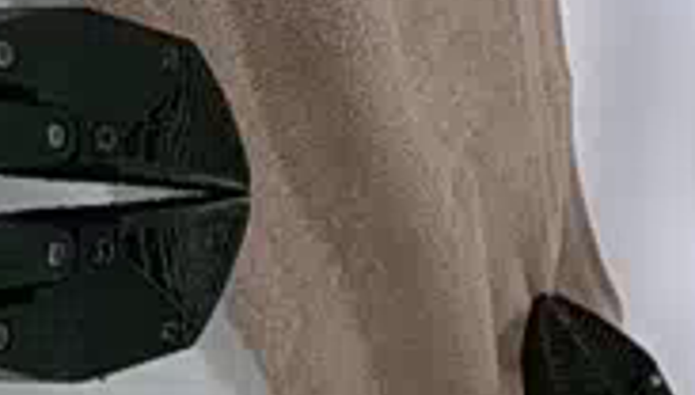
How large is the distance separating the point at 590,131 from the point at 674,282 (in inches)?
6.10

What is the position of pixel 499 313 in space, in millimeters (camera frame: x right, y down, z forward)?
(63, 48, 338)

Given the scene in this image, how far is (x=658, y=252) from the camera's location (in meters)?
0.447

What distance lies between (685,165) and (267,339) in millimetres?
274

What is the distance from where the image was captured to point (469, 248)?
291 mm

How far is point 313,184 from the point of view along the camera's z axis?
0.845 ft

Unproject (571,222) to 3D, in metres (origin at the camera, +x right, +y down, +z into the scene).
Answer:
(0.100, 0.011, 0.357)

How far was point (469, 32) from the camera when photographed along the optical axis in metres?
0.276

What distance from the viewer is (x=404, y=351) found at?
302 mm

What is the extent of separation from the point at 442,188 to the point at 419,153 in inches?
0.73

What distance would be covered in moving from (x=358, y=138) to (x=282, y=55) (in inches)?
1.34

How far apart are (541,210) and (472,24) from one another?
91 mm

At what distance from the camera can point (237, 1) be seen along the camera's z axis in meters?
0.223

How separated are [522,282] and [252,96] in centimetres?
15.7

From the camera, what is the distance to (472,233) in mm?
298

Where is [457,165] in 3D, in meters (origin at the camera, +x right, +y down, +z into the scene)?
(0.039, -0.011, 0.287)

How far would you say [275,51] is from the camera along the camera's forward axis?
23.2cm

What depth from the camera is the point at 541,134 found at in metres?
0.313
